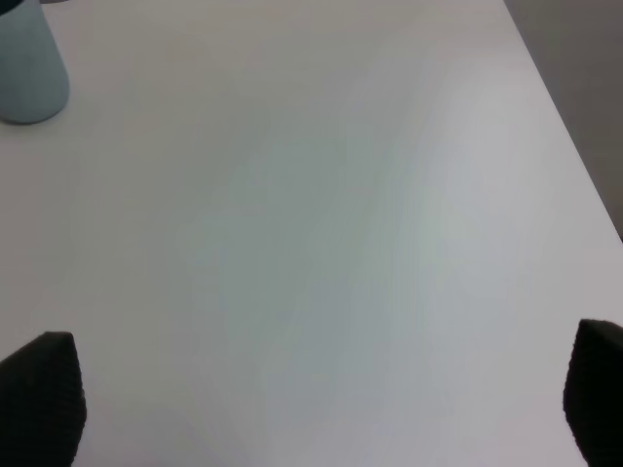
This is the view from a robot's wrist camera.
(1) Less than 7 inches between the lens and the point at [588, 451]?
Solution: Yes.
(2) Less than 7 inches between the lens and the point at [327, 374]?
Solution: No.
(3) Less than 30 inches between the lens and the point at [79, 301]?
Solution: Yes.
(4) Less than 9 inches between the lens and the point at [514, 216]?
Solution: No.
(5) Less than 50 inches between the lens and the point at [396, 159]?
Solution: Yes.
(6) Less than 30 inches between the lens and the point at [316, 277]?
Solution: Yes.
